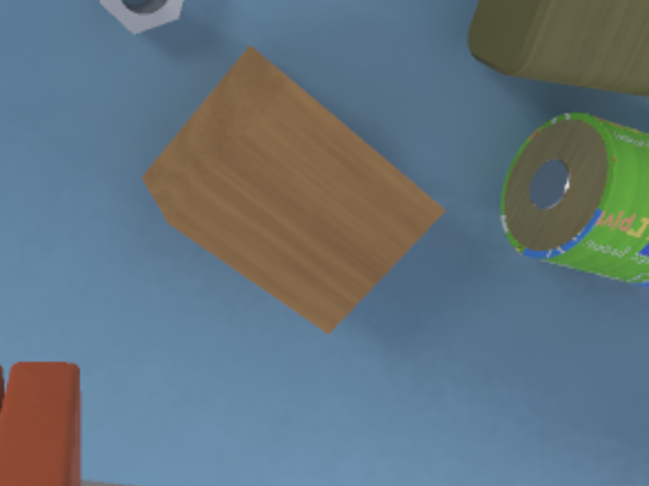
depth of the spot at pixel (x=170, y=209)
(in cm) Tell me briefly.
Answer:
The estimated depth of the spot at pixel (x=170, y=209) from the camera is 19.6 cm.
Estimate how far from the lens the spot at pixel (x=301, y=83) is. (in cm) Tell me briefly.
Answer:
The spot at pixel (x=301, y=83) has a depth from the camera of 21.8 cm.
The block near (x=287, y=194) is how far from the camera (cm)? Tell me briefly.
Answer:
The camera sees the block near (x=287, y=194) at a depth of 20.1 cm.
How long would a straight line from the block near (x=287, y=194) to the spot at pixel (x=210, y=342) be (cm)? Tell me briefly.
Answer:
The estimated distance from the spot at pixel (x=210, y=342) to the block near (x=287, y=194) is 5.5 cm.
